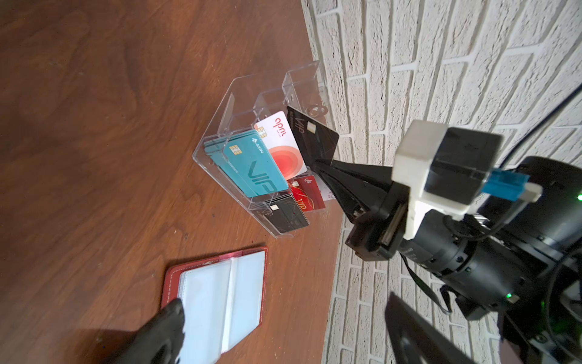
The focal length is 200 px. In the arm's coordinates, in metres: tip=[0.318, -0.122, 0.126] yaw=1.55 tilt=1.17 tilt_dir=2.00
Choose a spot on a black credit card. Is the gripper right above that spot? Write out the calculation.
Black credit card: pixel (285, 216)
Where the gripper would land: (132, 264)
Error right in the picture ~ 0.170 m
Error up in the picture ~ 0.007 m
Picture right, in the arm's axes = (cos(yaw), sin(yaw)) = (cos(1.55), sin(1.55)) = (0.021, 1.000)
Picture up, in the arm's axes = (-sin(yaw), cos(yaw)) = (-1.000, 0.021)
Move = error right * picture right + error up * picture up = 0.170 * (0.021, 1.000) + 0.007 * (-1.000, 0.021) = (-0.003, 0.170) m
New position = tip + move = (0.318, -0.122) + (-0.003, 0.170) = (0.315, 0.048) m
Length of the move = sqrt((-0.003)**2 + 0.170**2) = 0.170 m
Lined up (within 0.02 m)? 0.170 >= 0.02, so no
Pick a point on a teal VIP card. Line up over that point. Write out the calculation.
Teal VIP card: pixel (241, 156)
Where the gripper would land: (132, 264)
Error right in the picture ~ 0.073 m
Error up in the picture ~ 0.075 m
Picture right, in the arm's axes = (cos(yaw), sin(yaw)) = (cos(1.55), sin(1.55)) = (0.021, 1.000)
Picture up, in the arm's axes = (-sin(yaw), cos(yaw)) = (-1.000, 0.021)
Move = error right * picture right + error up * picture up = 0.073 * (0.021, 1.000) + 0.075 * (-1.000, 0.021) = (-0.073, 0.075) m
New position = tip + move = (0.318, -0.122) + (-0.073, 0.075) = (0.245, -0.047) m
Length of the move = sqrt((-0.073)**2 + 0.075**2) = 0.105 m
Already lined up (within 0.02 m)? 0.105 >= 0.02, so no
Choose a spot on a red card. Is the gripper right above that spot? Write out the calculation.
Red card: pixel (304, 185)
Where the gripper would land: (132, 264)
Error right in the picture ~ 0.170 m
Error up in the picture ~ 0.047 m
Picture right, in the arm's axes = (cos(yaw), sin(yaw)) = (cos(1.55), sin(1.55)) = (0.021, 1.000)
Picture up, in the arm's axes = (-sin(yaw), cos(yaw)) = (-1.000, 0.021)
Move = error right * picture right + error up * picture up = 0.170 * (0.021, 1.000) + 0.047 * (-1.000, 0.021) = (-0.043, 0.171) m
New position = tip + move = (0.318, -0.122) + (-0.043, 0.171) = (0.275, 0.049) m
Length of the move = sqrt((-0.043)**2 + 0.171**2) = 0.176 m
Lined up (within 0.02 m)? 0.176 >= 0.02, so no
